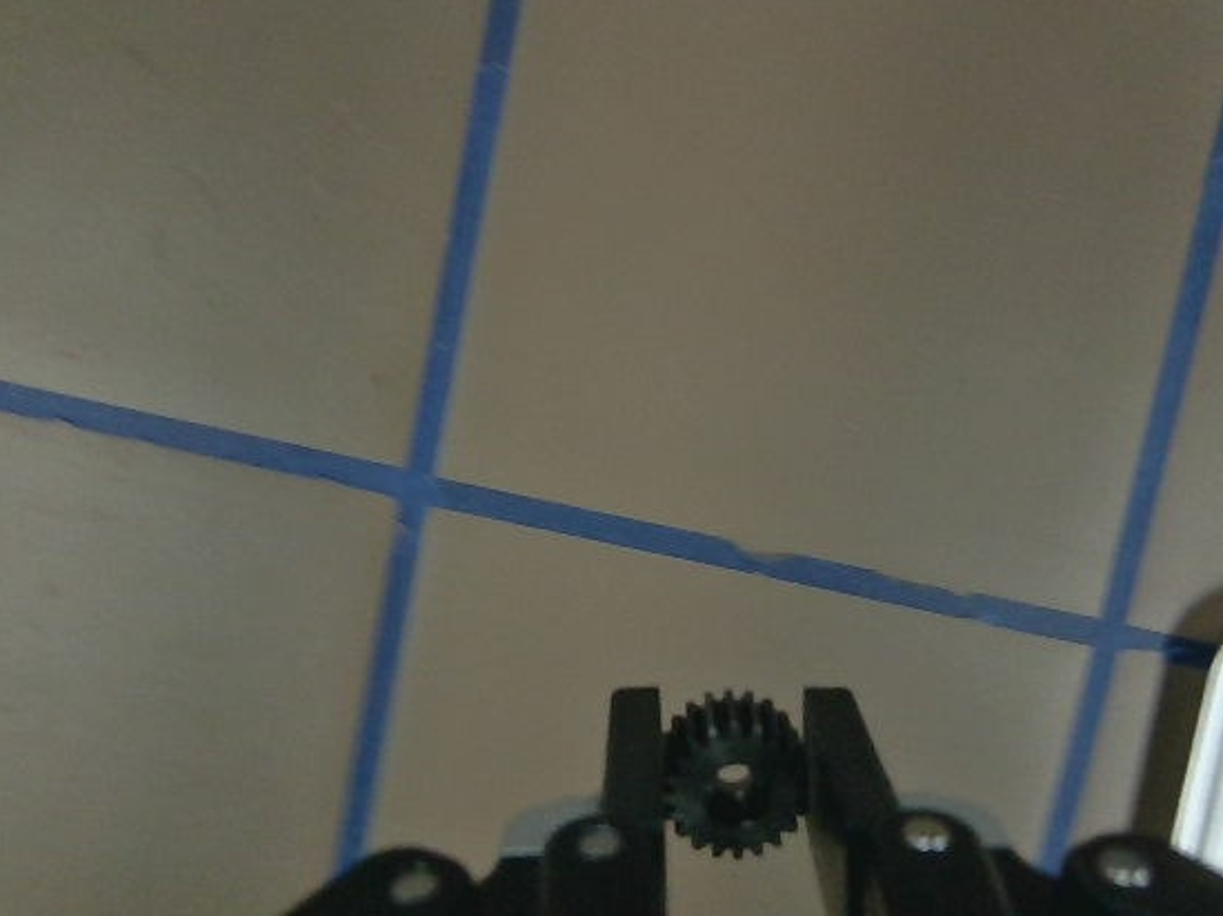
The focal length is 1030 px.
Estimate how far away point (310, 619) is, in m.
0.345
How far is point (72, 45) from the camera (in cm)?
32.0
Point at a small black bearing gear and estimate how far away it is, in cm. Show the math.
Pixel: (732, 750)
Edges: (733, 694), (733, 854)
Size in pixels = 854 - 694 = 160 px
Real size ≈ 2.2 cm
Distance = focal length * real size / size in pixels = 1030 * 2.2 / 160 = 14.2 cm
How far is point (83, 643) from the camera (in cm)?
34.4
